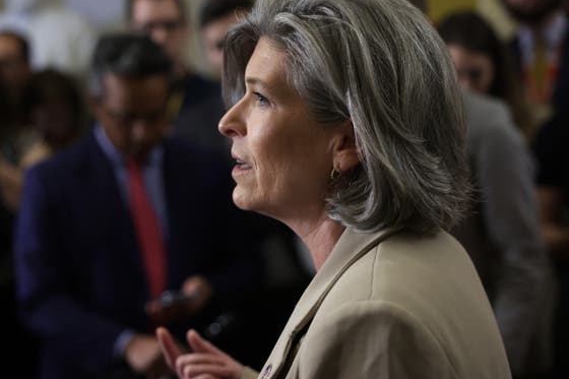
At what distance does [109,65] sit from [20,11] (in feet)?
13.2

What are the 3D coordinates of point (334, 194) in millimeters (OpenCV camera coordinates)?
(78, 8, 1631)

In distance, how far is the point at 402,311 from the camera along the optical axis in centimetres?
136

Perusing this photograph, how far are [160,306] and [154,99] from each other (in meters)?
0.67

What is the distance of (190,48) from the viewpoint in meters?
6.42

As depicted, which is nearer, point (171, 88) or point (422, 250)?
point (422, 250)

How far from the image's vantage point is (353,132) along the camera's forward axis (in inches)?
63.2

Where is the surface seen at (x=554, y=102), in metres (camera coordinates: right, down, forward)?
(1.07, -0.35, 4.14)

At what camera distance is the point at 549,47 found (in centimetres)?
451

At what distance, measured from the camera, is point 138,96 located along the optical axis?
3111mm

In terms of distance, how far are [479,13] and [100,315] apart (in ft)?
5.22

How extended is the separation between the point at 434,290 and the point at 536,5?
10.4ft

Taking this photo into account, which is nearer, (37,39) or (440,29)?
(440,29)

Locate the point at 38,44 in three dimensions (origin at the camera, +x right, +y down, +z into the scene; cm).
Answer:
(-151, -89, 640)

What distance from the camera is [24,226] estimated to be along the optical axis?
10.00 ft

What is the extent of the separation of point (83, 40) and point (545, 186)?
346 centimetres

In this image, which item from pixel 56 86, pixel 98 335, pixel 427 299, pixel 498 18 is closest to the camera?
pixel 427 299

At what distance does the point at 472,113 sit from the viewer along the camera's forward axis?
2.85 m

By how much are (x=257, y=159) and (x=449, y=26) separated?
6.26 feet

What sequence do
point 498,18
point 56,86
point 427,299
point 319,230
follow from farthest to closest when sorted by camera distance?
point 498,18, point 56,86, point 319,230, point 427,299

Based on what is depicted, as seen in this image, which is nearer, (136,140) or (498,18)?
(136,140)

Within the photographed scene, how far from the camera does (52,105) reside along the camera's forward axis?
15.9ft

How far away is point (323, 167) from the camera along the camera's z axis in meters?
1.63
